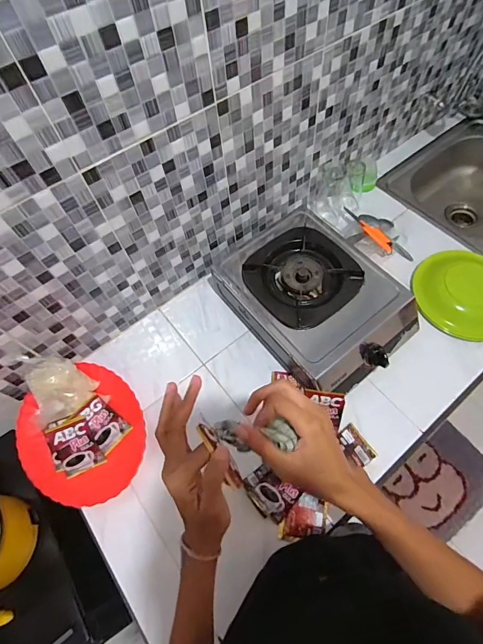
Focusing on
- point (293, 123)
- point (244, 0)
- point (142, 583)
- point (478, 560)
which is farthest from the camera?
point (478, 560)

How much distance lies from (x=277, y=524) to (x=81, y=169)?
0.658 m

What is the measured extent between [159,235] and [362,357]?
0.469 metres

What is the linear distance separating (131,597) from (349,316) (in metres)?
0.630

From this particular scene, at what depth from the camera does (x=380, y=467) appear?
0.752 meters

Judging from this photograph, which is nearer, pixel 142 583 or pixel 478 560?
pixel 142 583

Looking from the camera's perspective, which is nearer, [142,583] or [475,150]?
[142,583]

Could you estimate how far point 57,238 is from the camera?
1.900ft

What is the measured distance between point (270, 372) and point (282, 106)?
0.531 m

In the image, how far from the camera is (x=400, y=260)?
0.865m

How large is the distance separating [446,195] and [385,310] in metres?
0.646

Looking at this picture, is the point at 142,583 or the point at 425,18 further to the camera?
the point at 425,18

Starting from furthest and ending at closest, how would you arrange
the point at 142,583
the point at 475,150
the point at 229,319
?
the point at 475,150, the point at 229,319, the point at 142,583

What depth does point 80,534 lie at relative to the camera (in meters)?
0.711

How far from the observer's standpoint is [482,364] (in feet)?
2.421

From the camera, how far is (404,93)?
876 millimetres

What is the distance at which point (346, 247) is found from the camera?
75.7 cm

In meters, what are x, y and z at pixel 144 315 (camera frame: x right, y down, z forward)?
(-0.226, -0.019, 0.856)

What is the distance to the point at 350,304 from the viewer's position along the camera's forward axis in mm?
736

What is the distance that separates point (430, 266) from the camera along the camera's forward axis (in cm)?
79.4

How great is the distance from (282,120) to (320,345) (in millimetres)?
458

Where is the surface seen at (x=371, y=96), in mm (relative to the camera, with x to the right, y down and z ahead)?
(303, -525, 804)

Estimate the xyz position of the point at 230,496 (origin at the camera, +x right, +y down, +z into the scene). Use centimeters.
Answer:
(-1.7, 30.6, 64.9)
